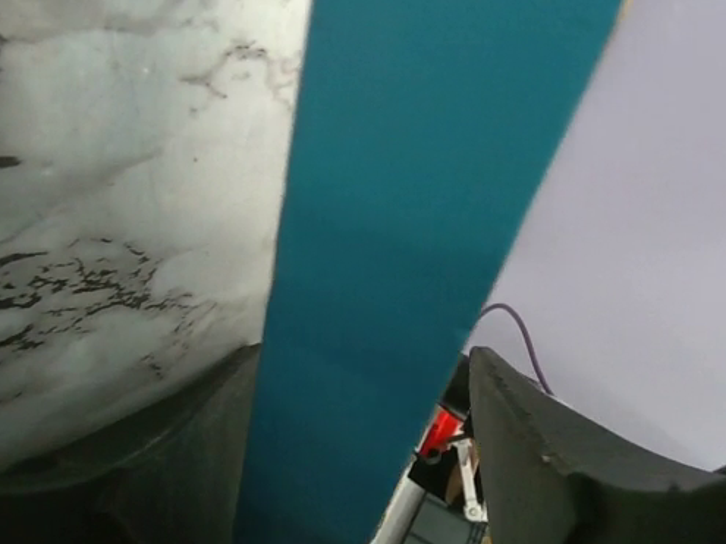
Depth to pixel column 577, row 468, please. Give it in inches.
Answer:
That's 2.7 in.
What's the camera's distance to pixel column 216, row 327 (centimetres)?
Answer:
Somewhere near 12.6 cm.
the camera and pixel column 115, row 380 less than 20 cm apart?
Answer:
yes
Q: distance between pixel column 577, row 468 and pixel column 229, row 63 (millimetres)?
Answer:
Close to 75 mm.
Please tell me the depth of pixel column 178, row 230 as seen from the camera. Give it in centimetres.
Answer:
Roughly 9.6 cm from the viewpoint.
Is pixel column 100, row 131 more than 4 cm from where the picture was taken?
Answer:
yes
